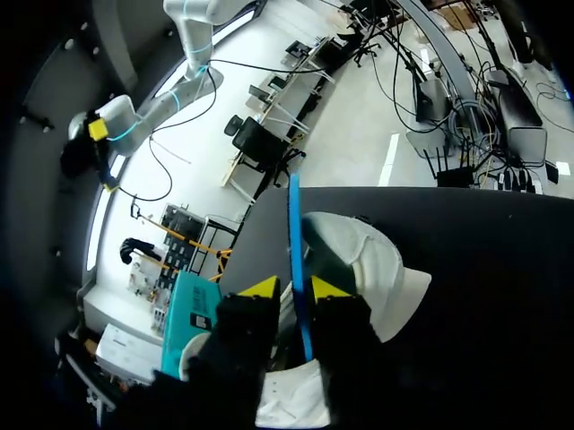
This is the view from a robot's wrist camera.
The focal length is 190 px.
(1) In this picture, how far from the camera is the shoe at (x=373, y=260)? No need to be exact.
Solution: ~0.1m
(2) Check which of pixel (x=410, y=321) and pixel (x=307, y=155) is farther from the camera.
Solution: Pixel (x=307, y=155)
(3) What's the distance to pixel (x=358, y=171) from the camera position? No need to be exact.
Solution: ~1.5m
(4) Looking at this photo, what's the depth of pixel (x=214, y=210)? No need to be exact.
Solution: ~3.0m
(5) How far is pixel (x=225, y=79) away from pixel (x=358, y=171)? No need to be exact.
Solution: ~3.2m
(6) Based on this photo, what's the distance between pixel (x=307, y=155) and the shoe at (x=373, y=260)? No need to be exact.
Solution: ~2.6m
